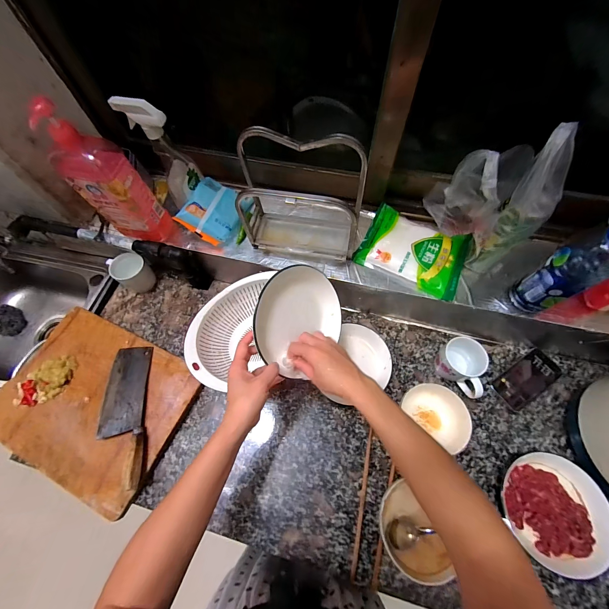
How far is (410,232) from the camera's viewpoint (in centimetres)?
57.6

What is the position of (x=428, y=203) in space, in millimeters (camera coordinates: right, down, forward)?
(262, -212, 588)

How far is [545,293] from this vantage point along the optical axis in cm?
46.6

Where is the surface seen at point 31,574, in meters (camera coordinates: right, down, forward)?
(-1.033, 1.022, 1.056)

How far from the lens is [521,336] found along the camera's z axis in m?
0.626

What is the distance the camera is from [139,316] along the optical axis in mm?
686

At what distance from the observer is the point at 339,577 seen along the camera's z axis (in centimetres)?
46.9

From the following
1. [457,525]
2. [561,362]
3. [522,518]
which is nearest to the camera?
[457,525]

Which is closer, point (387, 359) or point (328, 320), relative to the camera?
point (328, 320)

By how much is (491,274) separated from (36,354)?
989 millimetres

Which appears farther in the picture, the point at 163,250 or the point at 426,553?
the point at 163,250

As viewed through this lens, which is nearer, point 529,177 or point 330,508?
point 529,177

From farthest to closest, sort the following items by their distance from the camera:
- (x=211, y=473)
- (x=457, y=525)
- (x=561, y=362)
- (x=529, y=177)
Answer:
(x=561, y=362) > (x=529, y=177) > (x=211, y=473) > (x=457, y=525)

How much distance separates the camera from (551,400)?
1.878ft

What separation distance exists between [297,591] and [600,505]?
51.5 cm

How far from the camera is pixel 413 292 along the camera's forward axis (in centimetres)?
56.0

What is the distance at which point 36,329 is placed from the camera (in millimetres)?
872

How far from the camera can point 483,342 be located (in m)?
0.637

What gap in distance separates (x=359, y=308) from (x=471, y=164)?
0.357 m

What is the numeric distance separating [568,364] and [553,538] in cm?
33.1

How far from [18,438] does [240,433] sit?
528 mm

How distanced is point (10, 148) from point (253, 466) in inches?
28.08

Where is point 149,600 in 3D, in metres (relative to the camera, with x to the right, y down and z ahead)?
(-0.152, 0.291, 0.275)
